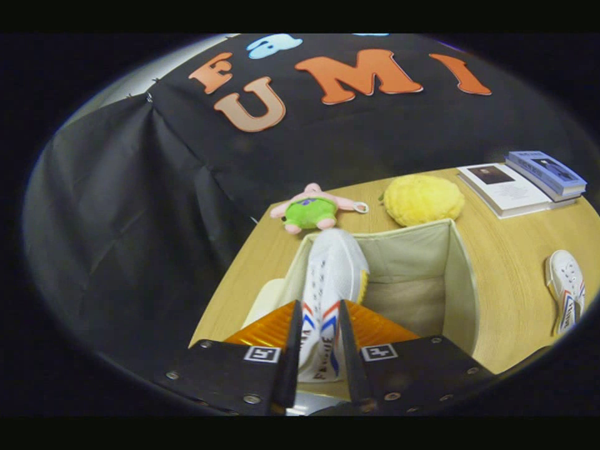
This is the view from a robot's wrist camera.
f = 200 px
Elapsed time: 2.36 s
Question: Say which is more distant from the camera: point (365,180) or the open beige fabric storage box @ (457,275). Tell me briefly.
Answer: Point (365,180), by depth.

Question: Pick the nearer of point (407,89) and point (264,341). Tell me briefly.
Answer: Point (264,341) is nearer.

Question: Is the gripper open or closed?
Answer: Closed on a shoe

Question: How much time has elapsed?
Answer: The elapsed time is 2.36 s.

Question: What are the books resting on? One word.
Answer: Table

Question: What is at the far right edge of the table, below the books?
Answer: A white shoe

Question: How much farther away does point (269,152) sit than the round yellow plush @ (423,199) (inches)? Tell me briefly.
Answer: Looks like 19.8 inches.

